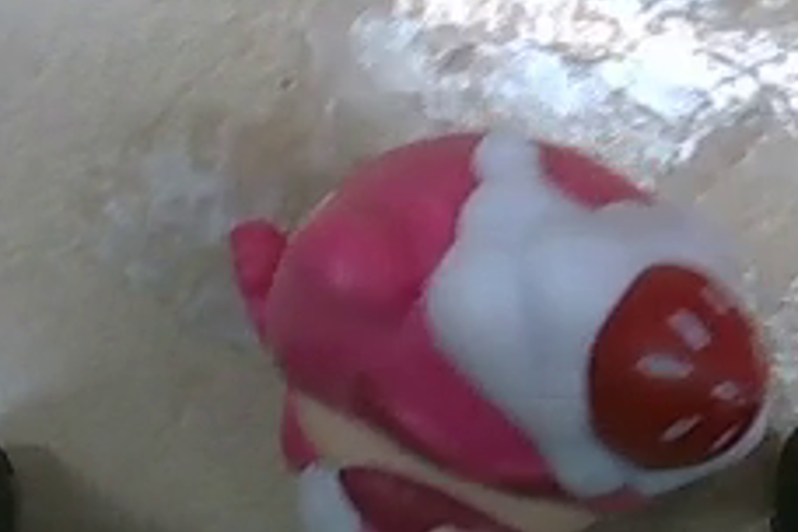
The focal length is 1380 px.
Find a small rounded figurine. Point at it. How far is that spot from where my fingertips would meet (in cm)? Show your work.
Where the fingertips would meet: pixel (386, 474), depth ≈ 14.9 cm
Small rounded figurine: pixel (516, 341), depth ≈ 9.7 cm
Ahead = object depth - fingertip depth = 9.7 - 14.9 = -5.2 cm
Right of the fingertips ≈ 1.0 cm
Down from the fingertips ≈ -1.6 cm
Straight-line distance = sqrt(ahead^2 + right^2 + down^2) = sqrt((-5.2)^2 + 1.0^2 + (-1.6)^2) = 5.5 cm
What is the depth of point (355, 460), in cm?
11.2
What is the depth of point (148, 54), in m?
0.148
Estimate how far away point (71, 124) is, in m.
0.149
